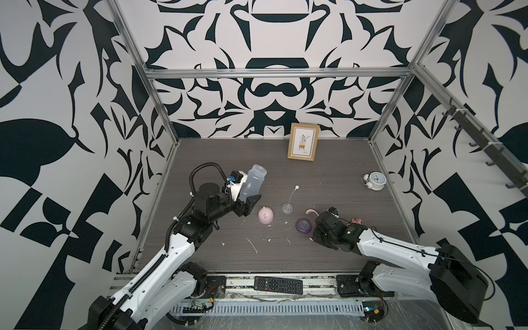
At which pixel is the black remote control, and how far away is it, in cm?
(285, 285), 74.5 cm
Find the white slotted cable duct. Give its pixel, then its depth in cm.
(347, 307), 71.8 cm
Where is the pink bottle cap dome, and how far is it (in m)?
(265, 215), 0.882 m
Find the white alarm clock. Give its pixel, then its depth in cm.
(376, 180), 100.1 cm
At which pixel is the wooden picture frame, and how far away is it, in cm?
(304, 137), 109.1 cm
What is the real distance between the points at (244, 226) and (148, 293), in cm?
50.2
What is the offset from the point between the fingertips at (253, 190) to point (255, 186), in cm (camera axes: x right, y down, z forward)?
1.1, -2.3, -4.8
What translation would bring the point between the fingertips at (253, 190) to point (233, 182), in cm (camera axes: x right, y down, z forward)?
-5.2, -4.2, -11.9
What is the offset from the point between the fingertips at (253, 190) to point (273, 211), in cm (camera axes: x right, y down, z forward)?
8.1, 11.6, 17.7
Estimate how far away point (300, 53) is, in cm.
89.6
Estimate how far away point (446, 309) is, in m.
0.45
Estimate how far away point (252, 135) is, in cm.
125.5
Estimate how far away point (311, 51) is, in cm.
88.1
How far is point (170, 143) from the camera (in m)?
1.26
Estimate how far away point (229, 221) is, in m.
0.92
